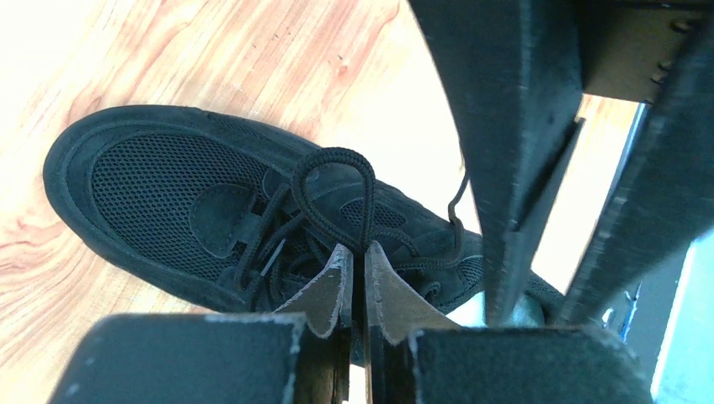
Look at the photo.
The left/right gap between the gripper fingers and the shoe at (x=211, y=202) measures 58 mm to the left.
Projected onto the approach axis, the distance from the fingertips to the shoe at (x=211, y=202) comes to 10 mm.
